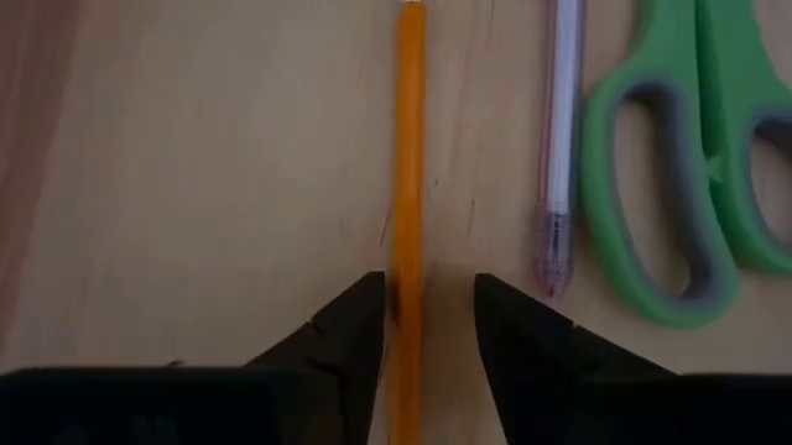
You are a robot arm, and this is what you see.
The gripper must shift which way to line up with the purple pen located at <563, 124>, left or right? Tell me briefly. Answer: Hmm, right.
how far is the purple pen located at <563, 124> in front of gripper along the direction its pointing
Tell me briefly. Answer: 0.021m in the pointing direction.
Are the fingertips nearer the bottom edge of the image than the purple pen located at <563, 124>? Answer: Yes.
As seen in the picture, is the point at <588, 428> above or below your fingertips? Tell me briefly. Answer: The point at <588, 428> appears below the fingertips in the picture.
